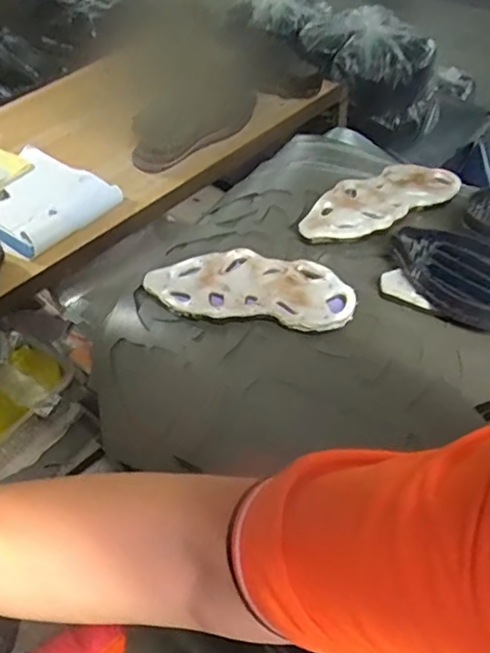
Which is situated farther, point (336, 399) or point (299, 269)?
point (299, 269)

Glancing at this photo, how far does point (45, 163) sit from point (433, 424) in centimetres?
95.8

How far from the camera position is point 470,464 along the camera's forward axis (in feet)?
0.76

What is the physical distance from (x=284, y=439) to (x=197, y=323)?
0.650ft

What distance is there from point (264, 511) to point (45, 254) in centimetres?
91.4

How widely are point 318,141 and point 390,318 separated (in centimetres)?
48.8

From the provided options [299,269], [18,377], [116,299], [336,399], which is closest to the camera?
[336,399]

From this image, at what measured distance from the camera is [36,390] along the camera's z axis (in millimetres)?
1305

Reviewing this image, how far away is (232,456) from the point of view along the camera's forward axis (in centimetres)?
70.3

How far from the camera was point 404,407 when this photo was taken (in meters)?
0.67

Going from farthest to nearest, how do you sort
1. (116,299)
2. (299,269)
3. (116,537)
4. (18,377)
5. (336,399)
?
(18,377), (116,299), (299,269), (336,399), (116,537)

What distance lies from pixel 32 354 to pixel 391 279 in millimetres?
972

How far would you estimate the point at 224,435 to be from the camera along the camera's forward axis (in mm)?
703

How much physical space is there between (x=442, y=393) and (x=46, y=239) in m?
0.81

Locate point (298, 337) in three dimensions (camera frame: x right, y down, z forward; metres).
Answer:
(0.066, 0.014, 0.737)

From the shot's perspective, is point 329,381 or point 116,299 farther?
point 116,299

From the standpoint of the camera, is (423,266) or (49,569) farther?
(423,266)

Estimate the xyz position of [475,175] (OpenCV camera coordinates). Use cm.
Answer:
(73.7, -48.1, 197.0)

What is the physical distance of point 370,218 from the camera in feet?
2.79

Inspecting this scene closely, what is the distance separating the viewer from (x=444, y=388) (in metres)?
0.69

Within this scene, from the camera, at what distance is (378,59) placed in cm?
154.8

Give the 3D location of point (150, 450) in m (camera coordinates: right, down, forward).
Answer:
(-0.120, 0.157, 0.747)

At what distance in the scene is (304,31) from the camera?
1679 mm
